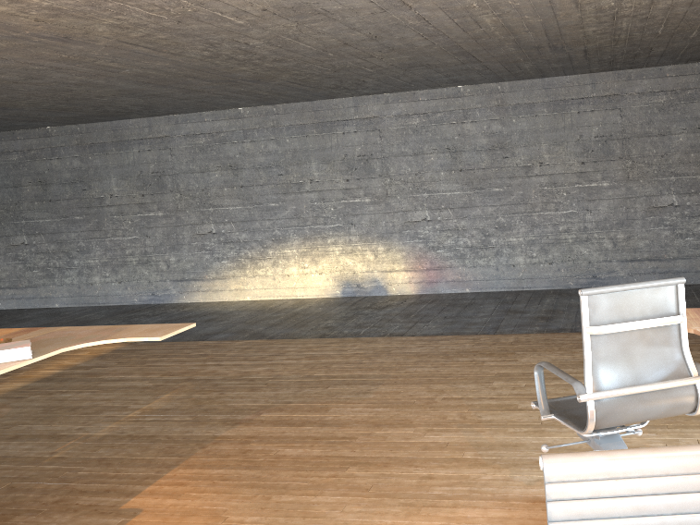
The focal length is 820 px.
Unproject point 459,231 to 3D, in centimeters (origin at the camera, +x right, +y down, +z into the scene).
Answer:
(138, -39, 1025)

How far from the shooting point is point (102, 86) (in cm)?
775

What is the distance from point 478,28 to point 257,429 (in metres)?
3.20

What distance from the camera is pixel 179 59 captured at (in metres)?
6.44

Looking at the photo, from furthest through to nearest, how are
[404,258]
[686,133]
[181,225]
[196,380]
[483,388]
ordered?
[181,225] → [404,258] → [686,133] → [196,380] → [483,388]

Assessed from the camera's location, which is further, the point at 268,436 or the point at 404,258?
the point at 404,258

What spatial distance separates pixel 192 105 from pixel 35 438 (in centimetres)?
569

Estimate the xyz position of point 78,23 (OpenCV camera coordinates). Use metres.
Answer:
(-1.61, -1.42, 4.83)

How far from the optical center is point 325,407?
5469 millimetres

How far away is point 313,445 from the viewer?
4.71 metres

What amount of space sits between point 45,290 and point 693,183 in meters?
9.00

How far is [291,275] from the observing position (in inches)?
433

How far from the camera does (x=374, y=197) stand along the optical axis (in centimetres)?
1053

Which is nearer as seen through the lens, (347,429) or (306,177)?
(347,429)

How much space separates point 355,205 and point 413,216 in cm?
79

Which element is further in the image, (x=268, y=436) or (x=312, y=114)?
(x=312, y=114)

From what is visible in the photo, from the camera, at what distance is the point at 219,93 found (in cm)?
904

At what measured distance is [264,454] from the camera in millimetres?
4650

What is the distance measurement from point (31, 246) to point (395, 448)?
914cm

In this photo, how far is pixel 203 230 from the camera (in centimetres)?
1132

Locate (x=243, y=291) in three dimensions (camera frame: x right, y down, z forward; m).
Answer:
(-1.43, 0.38, 11.25)

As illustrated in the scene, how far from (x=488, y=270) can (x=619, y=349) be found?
719 cm

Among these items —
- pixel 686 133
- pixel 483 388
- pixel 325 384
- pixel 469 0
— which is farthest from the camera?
pixel 686 133
